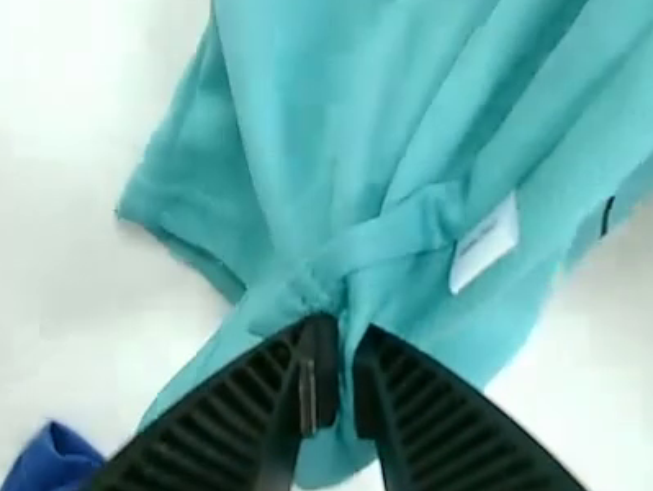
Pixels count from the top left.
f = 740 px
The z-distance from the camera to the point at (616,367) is 10 inches.
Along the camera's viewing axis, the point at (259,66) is 8 inches out.
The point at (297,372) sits 5 inches from the camera.
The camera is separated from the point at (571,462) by 10 inches.
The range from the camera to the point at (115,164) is 10 inches.
